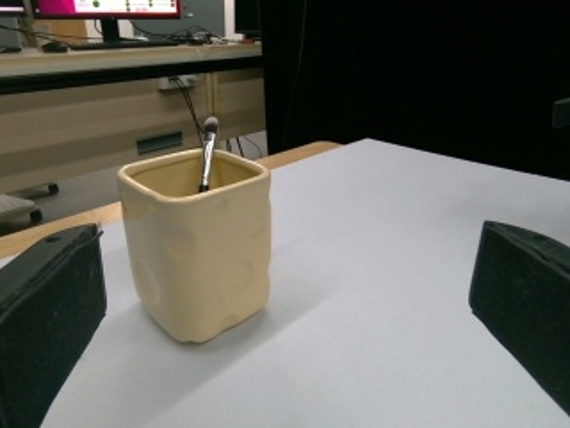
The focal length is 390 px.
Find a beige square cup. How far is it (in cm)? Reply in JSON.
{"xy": [196, 234], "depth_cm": 21.8}
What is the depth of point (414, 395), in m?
0.221
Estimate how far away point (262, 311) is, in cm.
29.1
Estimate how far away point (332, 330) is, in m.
0.270
